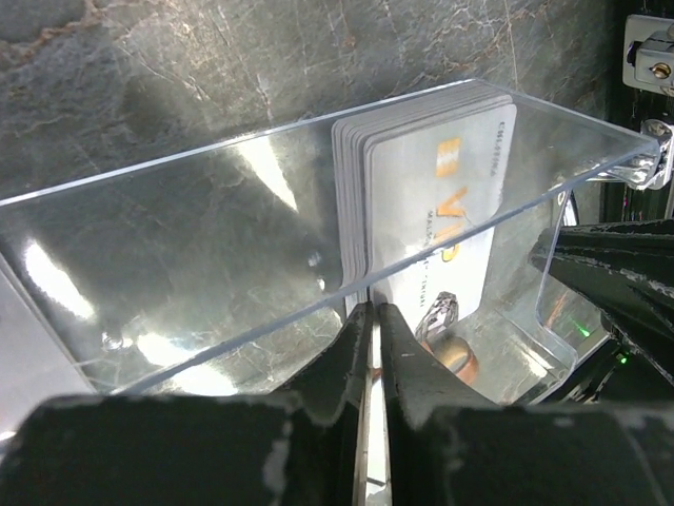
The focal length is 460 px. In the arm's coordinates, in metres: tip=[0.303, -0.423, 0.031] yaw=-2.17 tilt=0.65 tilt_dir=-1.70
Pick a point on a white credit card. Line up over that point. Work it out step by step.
White credit card: at (1, 364)
Where the gripper would land: (346, 281)
Gap right in the image ~ -0.095 m
Gap up in the image ~ 0.017 m (as if seen from straight overhead; perspective puts the point's pixel below the landing spot)
Image right, in the arm's axes = (cos(yaw), sin(yaw)) = (cos(-2.17), sin(-2.17)) = (-0.564, -0.826)
Image up, in the arm's axes = (-sin(yaw), cos(yaw)) = (0.826, -0.564)
Move = gap right * image right + gap up * image up = -0.095 * (-0.564, -0.826) + 0.017 * (0.826, -0.564) = (0.068, 0.069) m
Target = tip + move = (0.303, -0.423) + (0.068, 0.069) = (0.371, -0.354) m
Distance to move = sqrt(0.068**2 + 0.069**2) = 0.097 m
Lined up before moving (within 0.02 m)? 0.097 >= 0.02, so no
